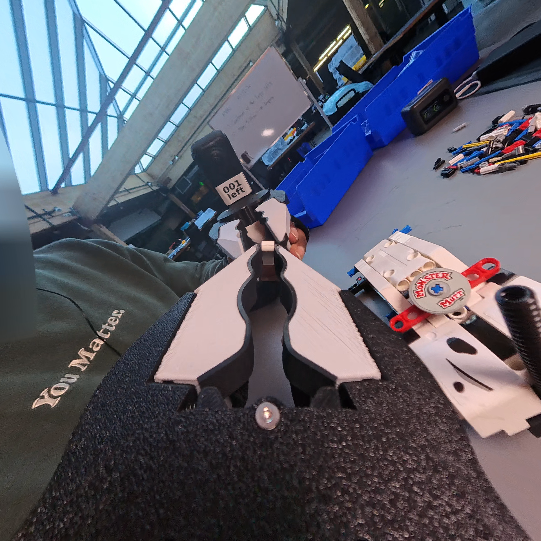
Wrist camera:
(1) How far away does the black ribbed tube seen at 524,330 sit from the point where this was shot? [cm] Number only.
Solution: 6.0
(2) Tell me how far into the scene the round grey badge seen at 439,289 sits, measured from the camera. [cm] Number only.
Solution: 10.6
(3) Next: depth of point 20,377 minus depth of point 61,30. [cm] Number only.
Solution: -390.8
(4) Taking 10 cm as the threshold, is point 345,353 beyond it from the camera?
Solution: No
